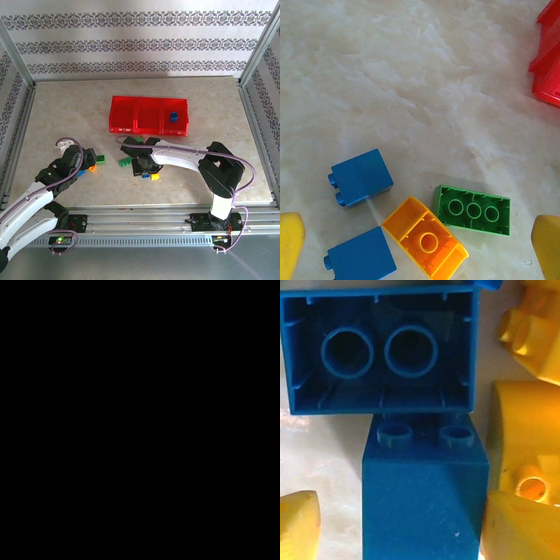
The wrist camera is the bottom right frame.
The TCP reaches the orange brick at [548, 437] after a tool-frame translation of 0.042 m right, 0.016 m up and 0.010 m forward.
